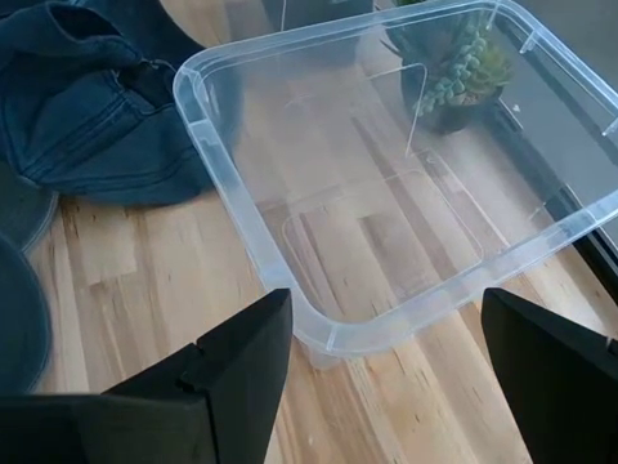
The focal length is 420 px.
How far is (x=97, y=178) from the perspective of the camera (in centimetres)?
33.2

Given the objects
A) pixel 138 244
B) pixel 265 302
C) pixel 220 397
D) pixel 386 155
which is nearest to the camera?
pixel 220 397

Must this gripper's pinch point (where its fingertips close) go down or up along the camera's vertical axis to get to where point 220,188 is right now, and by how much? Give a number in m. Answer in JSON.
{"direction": "up", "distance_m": 0.038}

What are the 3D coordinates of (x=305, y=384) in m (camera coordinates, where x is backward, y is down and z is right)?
(-0.297, 0.108, -0.002)

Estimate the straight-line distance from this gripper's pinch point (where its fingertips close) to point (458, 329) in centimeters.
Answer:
24.3

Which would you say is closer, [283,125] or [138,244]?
[283,125]

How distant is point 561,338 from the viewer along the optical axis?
7.0 cm

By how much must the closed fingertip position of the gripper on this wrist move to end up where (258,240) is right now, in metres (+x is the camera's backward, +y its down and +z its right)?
(-0.074, -0.015, -0.044)

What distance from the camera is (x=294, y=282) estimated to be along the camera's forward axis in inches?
6.81

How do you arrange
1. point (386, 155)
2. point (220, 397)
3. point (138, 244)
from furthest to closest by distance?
point (386, 155) > point (138, 244) > point (220, 397)

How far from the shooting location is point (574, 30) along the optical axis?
6.722 ft

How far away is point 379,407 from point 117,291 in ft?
0.683

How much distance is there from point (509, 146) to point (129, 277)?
370 millimetres

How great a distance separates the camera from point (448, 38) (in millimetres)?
305

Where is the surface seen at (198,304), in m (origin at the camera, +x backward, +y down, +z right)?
(-0.320, 0.054, -0.081)

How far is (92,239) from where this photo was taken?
1.119ft

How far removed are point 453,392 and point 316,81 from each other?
0.243 meters

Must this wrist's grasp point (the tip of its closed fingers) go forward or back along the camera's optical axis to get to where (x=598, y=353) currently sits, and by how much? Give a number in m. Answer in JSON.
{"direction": "back", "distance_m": 0.044}

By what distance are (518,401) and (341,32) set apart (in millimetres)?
239

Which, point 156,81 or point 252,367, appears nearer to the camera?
point 252,367

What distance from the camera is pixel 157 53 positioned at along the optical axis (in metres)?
0.400

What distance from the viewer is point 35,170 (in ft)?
1.016

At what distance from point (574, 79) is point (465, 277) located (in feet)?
0.630

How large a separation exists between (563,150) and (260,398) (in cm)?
32.2

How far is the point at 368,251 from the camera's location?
352 mm

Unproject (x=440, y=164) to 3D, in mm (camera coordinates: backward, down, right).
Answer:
(-405, -68, 133)

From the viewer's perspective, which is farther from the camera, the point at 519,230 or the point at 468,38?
the point at 519,230
